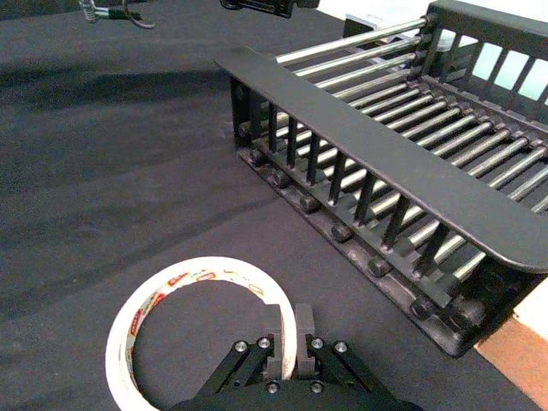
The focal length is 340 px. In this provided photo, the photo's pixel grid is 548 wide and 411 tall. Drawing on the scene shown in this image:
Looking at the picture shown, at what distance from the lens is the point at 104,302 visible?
190mm

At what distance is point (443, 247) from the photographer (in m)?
0.201

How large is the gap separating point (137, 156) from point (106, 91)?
0.486 ft

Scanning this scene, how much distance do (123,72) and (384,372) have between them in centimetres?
43.6

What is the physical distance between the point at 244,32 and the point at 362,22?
0.640 feet

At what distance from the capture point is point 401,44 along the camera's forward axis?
0.320 m

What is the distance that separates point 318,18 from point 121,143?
44.2 centimetres

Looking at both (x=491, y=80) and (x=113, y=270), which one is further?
(x=491, y=80)

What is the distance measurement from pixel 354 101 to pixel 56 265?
284 mm

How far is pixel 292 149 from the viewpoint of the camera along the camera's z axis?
0.233 meters

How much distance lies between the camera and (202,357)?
16.6 centimetres

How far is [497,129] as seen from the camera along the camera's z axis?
305mm

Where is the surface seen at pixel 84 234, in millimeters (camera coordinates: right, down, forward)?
(-130, 16, 227)

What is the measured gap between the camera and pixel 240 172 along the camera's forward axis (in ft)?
0.902

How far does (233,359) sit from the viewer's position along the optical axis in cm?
14.7

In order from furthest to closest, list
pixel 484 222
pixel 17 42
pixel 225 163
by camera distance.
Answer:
pixel 17 42
pixel 225 163
pixel 484 222

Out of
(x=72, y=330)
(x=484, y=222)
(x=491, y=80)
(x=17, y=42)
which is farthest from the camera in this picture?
(x=17, y=42)

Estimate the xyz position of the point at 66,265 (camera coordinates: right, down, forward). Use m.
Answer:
(-0.131, 0.035, 0.208)

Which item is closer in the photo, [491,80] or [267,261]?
[267,261]

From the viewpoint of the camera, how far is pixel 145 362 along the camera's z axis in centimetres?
16.4

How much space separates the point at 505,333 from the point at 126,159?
0.946 ft

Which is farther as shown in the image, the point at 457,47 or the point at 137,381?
the point at 457,47

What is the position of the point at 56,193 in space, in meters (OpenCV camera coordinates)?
(-0.168, -0.013, 0.257)
